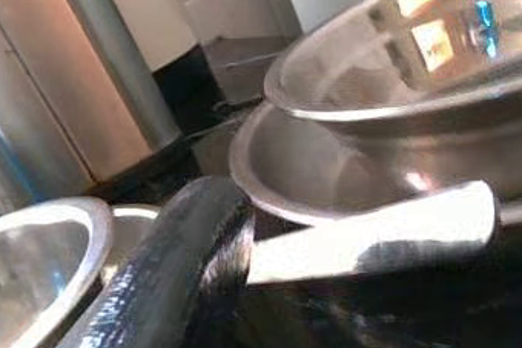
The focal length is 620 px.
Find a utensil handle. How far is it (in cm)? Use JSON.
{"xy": [433, 229], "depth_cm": 12.0}
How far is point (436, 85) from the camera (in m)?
0.241
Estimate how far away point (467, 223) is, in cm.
11.5
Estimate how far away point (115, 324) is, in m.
0.062
